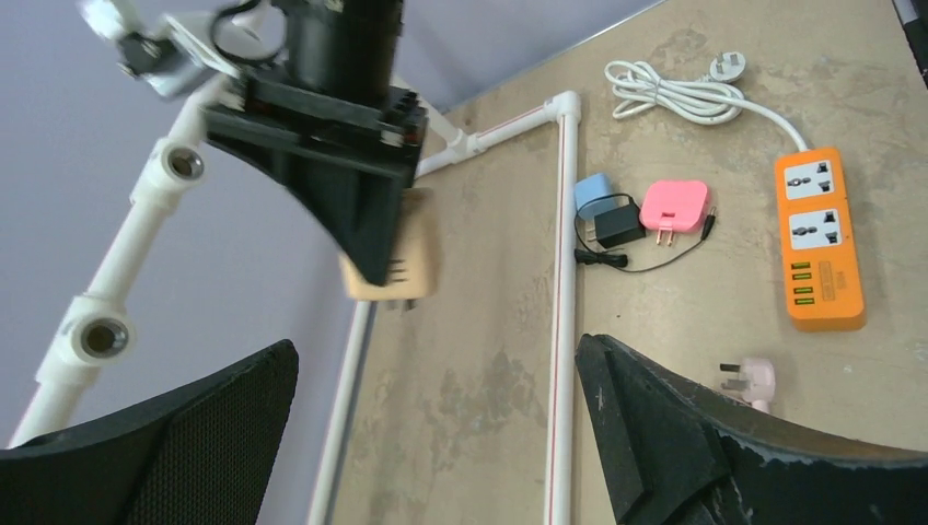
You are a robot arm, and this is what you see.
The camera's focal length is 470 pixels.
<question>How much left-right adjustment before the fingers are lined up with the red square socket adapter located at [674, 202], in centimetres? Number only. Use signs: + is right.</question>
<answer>+22.5</answer>
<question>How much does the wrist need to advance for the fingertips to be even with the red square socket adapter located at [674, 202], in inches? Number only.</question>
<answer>11.8</answer>
